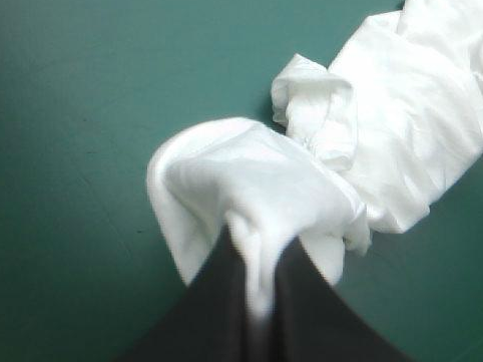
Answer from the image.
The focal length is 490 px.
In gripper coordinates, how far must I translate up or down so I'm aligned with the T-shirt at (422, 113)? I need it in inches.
Go 1.5 in down.
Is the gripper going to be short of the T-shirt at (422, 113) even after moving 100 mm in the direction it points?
yep
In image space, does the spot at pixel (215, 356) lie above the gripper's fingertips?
Nope.
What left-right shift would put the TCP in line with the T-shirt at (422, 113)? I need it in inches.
Something like 4.4 in to the right.
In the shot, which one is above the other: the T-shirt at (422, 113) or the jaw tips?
The T-shirt at (422, 113) appears above the jaw tips in the shot.
